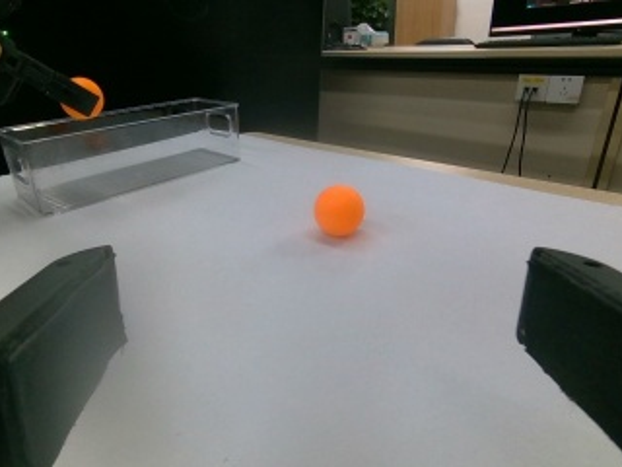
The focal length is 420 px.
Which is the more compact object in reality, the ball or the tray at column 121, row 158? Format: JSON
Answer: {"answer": "ball"}
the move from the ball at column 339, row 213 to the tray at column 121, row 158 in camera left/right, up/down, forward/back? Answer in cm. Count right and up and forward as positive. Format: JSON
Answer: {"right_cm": -20.8, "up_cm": 6.2, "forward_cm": 12.0}
